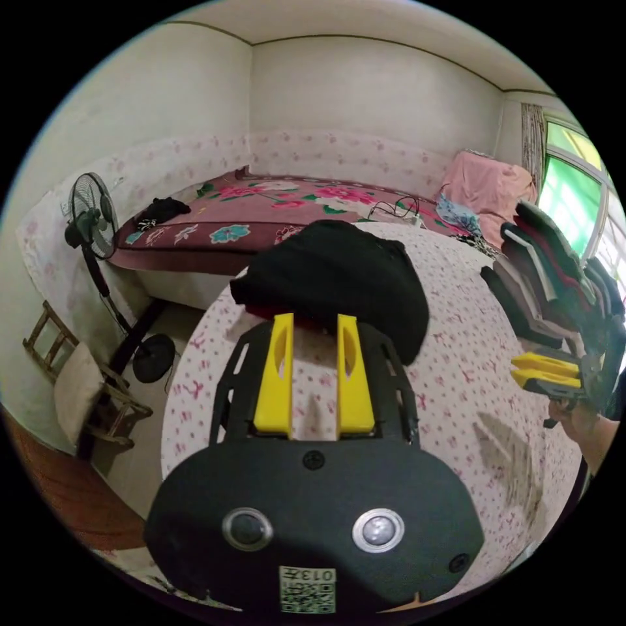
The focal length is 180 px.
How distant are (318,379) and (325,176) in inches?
92.23

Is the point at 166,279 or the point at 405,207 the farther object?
the point at 405,207

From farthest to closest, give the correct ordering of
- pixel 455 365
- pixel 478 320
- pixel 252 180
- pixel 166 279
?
1. pixel 252 180
2. pixel 166 279
3. pixel 478 320
4. pixel 455 365

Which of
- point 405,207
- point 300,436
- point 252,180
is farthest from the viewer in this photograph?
point 252,180

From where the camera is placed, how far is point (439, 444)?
0.546 feet

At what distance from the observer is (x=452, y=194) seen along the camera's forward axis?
4.291 ft

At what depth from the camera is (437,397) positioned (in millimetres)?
209

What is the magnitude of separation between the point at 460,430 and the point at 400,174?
2.397 metres

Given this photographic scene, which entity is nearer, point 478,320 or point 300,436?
point 300,436

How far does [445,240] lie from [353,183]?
1.579 metres

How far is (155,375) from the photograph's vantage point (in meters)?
0.840

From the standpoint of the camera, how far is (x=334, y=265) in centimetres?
24.5

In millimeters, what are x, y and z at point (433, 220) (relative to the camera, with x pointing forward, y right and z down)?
(1053, 850, -703)

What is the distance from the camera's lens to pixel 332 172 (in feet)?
5.716

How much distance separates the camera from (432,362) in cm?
24.5

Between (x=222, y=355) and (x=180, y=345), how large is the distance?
1111 millimetres

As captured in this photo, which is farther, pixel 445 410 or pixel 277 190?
pixel 277 190

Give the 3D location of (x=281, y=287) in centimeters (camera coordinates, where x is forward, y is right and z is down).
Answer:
(23.0, -4.4, -3.9)

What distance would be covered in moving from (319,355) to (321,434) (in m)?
0.103

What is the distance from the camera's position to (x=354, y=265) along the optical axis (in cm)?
24.9

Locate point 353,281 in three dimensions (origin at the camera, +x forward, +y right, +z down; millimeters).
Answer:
(238, 51, -48)

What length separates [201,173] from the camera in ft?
3.895

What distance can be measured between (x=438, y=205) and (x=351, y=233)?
177.4cm
